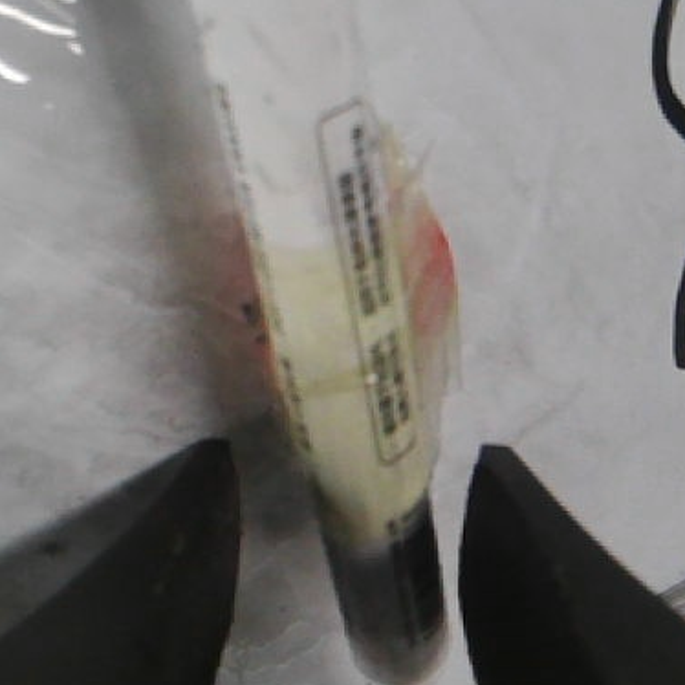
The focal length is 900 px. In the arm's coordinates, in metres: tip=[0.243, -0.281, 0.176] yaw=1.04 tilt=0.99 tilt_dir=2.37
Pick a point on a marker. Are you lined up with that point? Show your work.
Marker: at (314, 213)
Spot straight below the gripper: (347, 505)
Offset right in the image: about -0.020 m
Offset up in the image: about 0.016 m
Image right, in the arm's axes = (cos(yaw), sin(yaw)) = (cos(1.04), sin(1.04)) = (0.506, 0.862)
Image up, in the arm's axes = (-sin(yaw), cos(yaw)) = (-0.862, 0.506)
Move = offset right * image right + offset up * image up = -0.020 * (0.506, 0.862) + 0.016 * (-0.862, 0.506) = (-0.024, -0.009) m
New position = tip + move = (0.243, -0.281) + (-0.024, -0.009) = (0.219, -0.290) m
Distance to move = sqrt((-0.024)^2 + (-0.009)^2) = 0.026 m
Lined up (within 0.02 m)? 0.026 >= 0.02, so no
